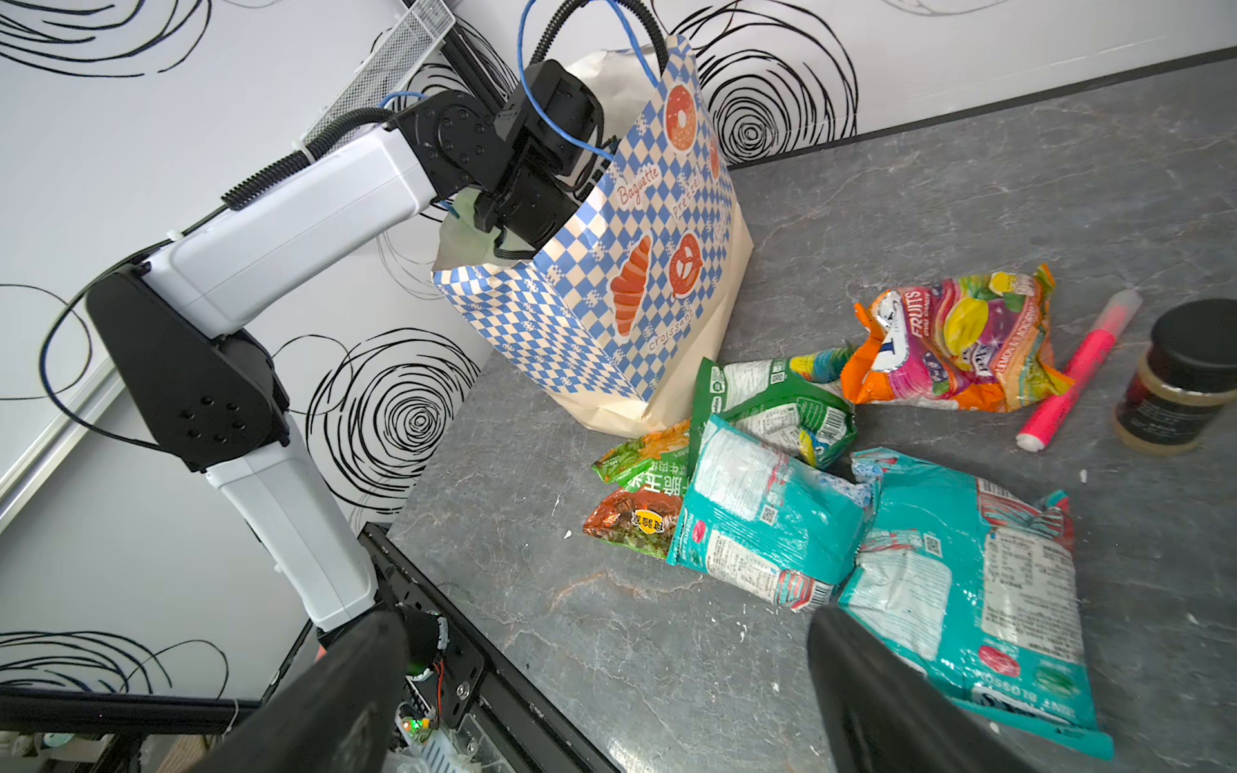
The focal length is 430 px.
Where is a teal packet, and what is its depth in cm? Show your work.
Pixel: (770, 519)
Opposite edges: (742, 588), (793, 459)
Span in the image = √((793 − 742)² + (588 − 459)²) = 139 px
Actual span ≈ 10.2 cm
Distance from the camera = focal length × actual span ÷ span in the image = 430 × 10.2 ÷ 139 = 31.6 cm
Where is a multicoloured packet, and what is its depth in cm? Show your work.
Pixel: (960, 347)
Opposite edges: (940, 282), (961, 408)
Span in the image = √((961 − 940)² + (408 − 282)²) = 128 px
Actual span ≈ 10.5 cm
Distance from the camera = focal length × actual span ÷ span in the image = 430 × 10.5 ÷ 128 = 35.3 cm
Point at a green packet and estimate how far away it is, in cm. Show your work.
Pixel: (779, 400)
Opposite edges: (693, 412), (852, 407)
Span in the image = √((852 − 693)² + (412 − 407)²) = 159 px
Actual span ≈ 14.3 cm
Distance from the camera = focal length × actual span ÷ span in the image = 430 × 14.3 ÷ 159 = 38.7 cm
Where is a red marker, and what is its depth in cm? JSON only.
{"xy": [1054, 409], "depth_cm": 30.5}
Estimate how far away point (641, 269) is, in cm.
36.2
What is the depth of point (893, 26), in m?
0.490
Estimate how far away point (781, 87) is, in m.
0.598
